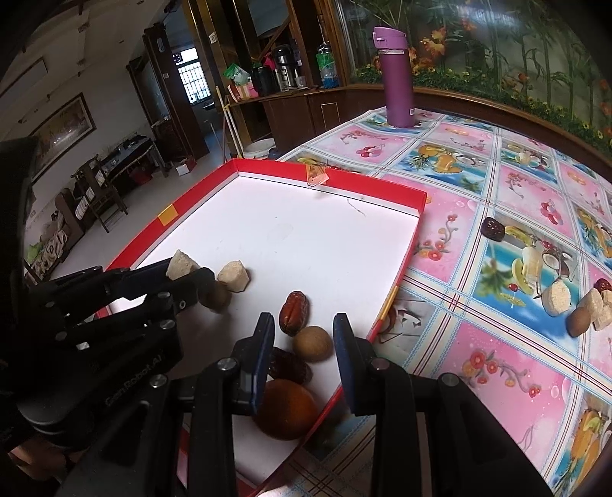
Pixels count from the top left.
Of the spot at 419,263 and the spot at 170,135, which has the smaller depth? spot at 419,263
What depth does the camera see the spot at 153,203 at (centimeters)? 240.2
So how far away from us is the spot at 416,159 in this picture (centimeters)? 29.0
